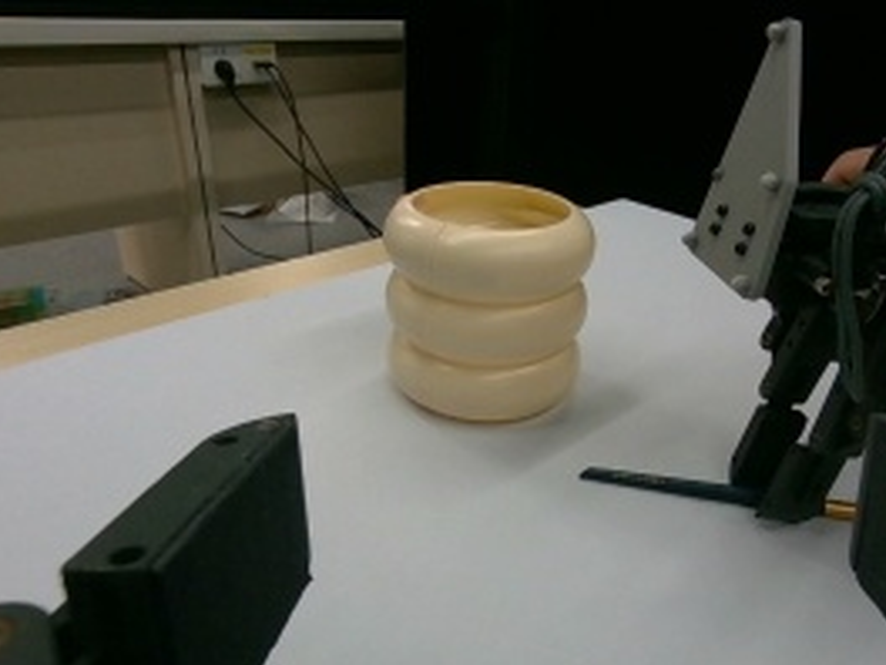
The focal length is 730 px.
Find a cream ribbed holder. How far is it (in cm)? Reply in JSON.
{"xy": [484, 240], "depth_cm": 31.8}
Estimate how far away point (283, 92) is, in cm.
159.4
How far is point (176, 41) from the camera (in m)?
1.434
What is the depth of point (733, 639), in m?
0.262
